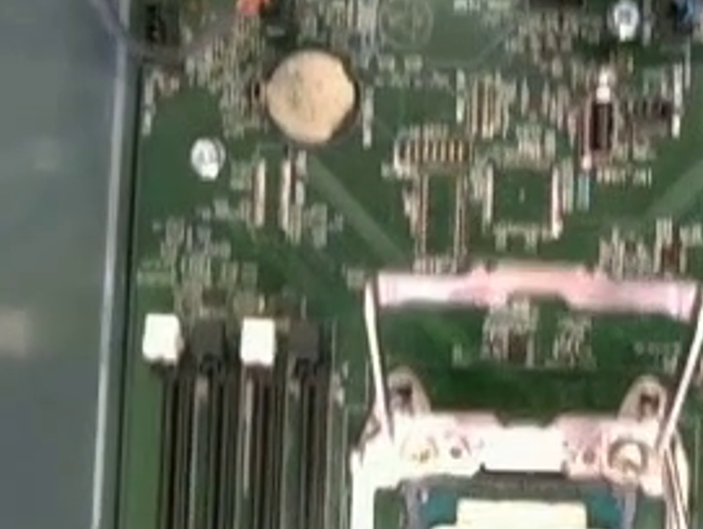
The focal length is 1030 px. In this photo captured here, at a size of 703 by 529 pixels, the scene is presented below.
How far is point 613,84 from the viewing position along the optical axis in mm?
220

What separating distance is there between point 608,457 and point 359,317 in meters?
0.064

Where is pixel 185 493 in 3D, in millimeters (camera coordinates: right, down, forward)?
(-36, 51, 241)

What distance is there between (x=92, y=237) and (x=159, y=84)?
1.58 inches

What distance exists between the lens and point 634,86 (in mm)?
229

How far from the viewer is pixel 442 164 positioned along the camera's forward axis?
23.5 cm

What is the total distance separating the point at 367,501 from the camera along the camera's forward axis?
235 mm

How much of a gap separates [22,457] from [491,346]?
0.098 metres

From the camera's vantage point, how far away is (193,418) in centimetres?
24.0

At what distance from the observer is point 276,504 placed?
0.238 m

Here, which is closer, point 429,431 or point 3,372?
point 3,372

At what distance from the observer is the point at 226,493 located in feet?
0.786

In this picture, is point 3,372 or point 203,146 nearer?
point 3,372

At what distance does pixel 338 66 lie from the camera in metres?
0.231

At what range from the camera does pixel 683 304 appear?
227 mm

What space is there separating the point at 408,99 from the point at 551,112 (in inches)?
1.30

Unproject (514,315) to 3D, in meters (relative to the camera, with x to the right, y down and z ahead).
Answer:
(0.037, 0.011, 0.233)

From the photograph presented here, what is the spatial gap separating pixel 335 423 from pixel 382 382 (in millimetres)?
15

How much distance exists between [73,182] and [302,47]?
0.195ft

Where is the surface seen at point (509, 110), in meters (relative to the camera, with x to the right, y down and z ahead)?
(0.036, -0.035, 0.233)
